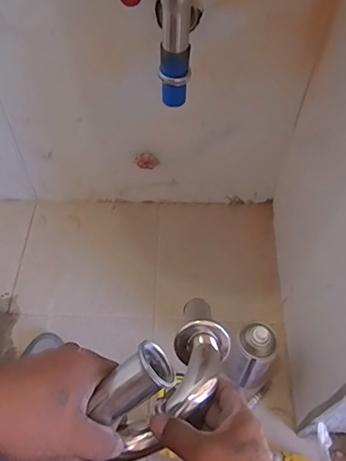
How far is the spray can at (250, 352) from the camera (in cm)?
72.5
